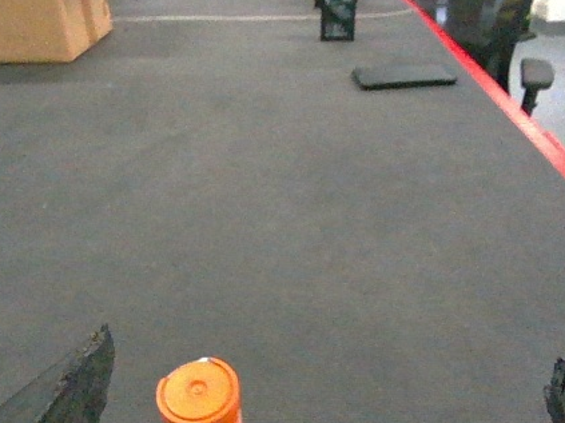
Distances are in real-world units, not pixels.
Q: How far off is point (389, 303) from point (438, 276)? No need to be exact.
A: 0.06 m
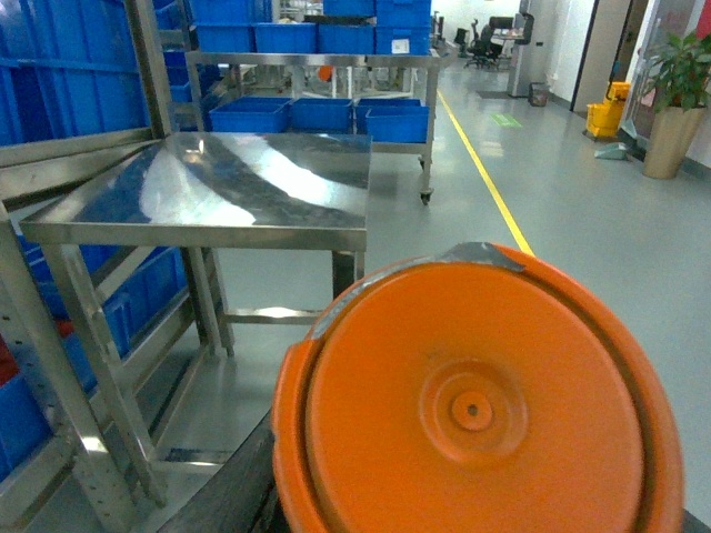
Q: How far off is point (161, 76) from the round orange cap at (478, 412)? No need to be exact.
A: 1.27 m
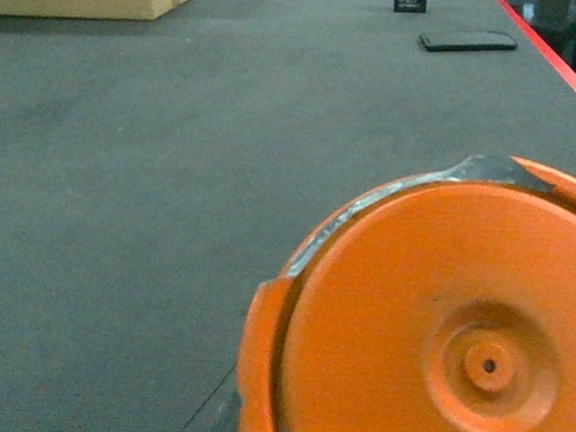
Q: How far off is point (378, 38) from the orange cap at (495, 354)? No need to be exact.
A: 1.06 m
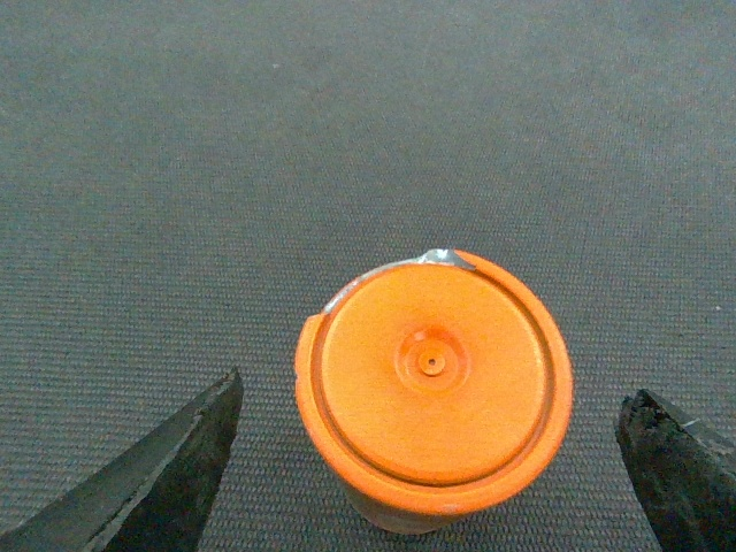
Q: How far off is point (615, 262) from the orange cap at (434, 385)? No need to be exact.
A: 0.15 m
